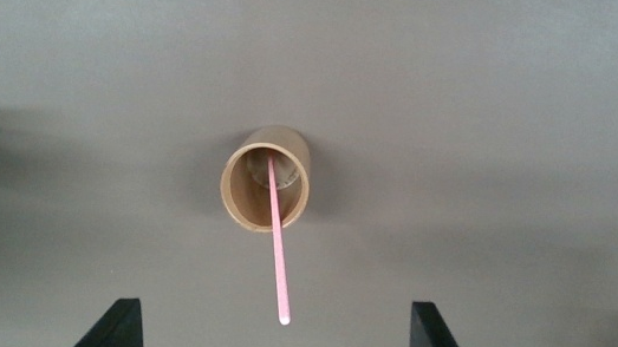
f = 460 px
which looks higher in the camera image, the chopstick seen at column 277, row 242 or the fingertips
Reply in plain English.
In the camera image, the chopstick seen at column 277, row 242 appears higher than the fingertips.
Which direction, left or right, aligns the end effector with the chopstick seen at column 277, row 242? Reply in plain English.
To bring the tool in line with the chopstick seen at column 277, row 242, nudge it left.
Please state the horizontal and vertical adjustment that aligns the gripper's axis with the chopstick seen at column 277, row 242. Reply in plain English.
Aligning the claw with the chopstick seen at column 277, row 242 in the gripper's frame takes 0.016 meters left and 0.049 meters down.
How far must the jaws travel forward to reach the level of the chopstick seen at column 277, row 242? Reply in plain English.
Ignoring sideways offset, the chopstick seen at column 277, row 242 is ahead of the fingertips along the gripper's axis by 0.221 meters.
